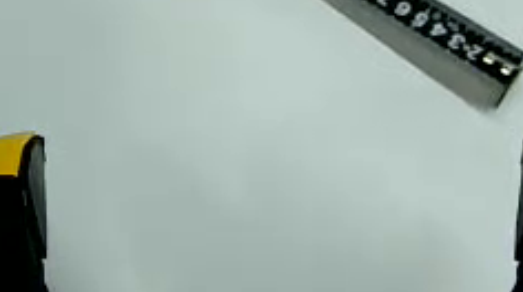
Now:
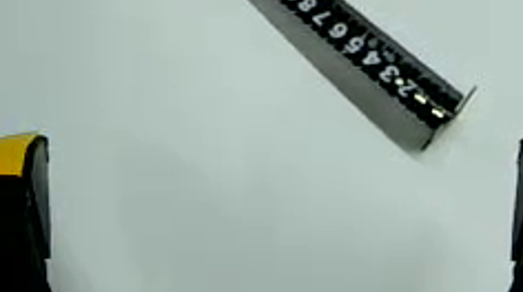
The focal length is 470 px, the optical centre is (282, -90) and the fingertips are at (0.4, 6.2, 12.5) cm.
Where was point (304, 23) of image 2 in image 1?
[370, 5]
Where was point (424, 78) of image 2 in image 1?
[488, 42]
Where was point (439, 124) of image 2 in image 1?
[509, 80]
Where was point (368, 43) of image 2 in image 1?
[433, 16]
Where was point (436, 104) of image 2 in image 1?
[504, 63]
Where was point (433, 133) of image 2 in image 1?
[505, 88]
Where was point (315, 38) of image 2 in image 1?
[382, 17]
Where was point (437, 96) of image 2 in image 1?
[504, 55]
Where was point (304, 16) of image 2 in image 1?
out of view
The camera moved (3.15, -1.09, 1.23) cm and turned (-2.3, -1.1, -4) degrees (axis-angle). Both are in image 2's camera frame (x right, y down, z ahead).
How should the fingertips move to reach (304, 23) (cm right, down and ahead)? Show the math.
Match in image 1: (370, 5)
Lens distortion: small
Without the rotation = (370, 5) rotated by (2.3, 1.1, 4) degrees = (372, -8)
Parallax in x = 372 − 304 = 68 px
Pixels from centre = 372 − 282 = 90 px
Depth = (focal length × move right − pixels from centre × move ahead) / parallax = (470 × 3.15 − 90 × 1.23) / 68 = (1480.5 − 110.7) / 68 = 1369.8 / 68 = 20.1 cm
Right of the camera = (x − centre x) × depth / focal length = (304 − 282) × 20.1 / 470 = 0.9 cm
Down from the camera = (y − centre y) × depth / focal length = (23 − (-90)) × 20.1 / 470 = 4.8 cm
From the fingertips = (right, down, depth) − fingertips = (0.9, 4.8, 20.1) − (0.4, 6.2, 12.5) = (0.5, -1.4, 7.6) cm
Between the fingers? no
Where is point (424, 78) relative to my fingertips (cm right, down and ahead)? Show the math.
Match in image 1: (488, 42)
Lens distortion: too large to triangulate
Depth ≈ 17.1 cm
Right of the camera ≈ 5.6 cm
Down from the camera ≈ 6.6 cm
From the fingertips = (right, down, depth) − fingertips = (5.6, 6.6, 17.1) − (0.4, 6.2, 12.5) = (5.2, 0.4, 4.6) cm
Between the fingers? no
